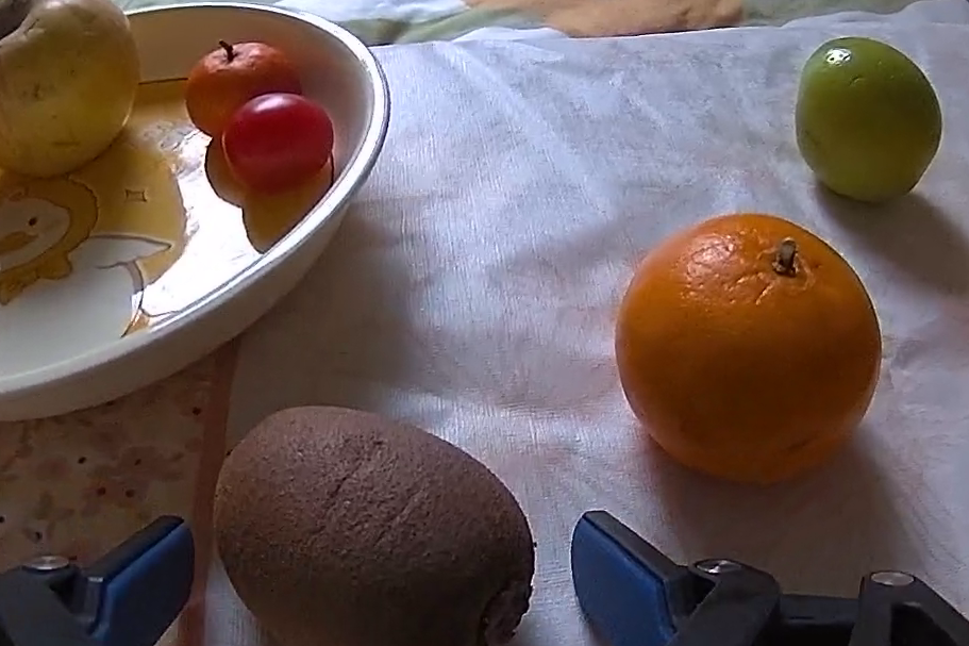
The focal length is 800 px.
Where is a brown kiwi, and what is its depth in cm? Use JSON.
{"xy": [372, 546], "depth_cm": 13.0}
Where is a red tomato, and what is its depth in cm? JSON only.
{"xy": [278, 141], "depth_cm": 22.6}
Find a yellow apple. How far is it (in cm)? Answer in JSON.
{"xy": [42, 75], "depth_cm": 22.3}
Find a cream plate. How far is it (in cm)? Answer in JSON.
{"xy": [213, 307], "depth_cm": 16.9}
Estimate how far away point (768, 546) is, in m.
0.155
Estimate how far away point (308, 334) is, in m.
0.208
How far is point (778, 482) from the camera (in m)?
0.165
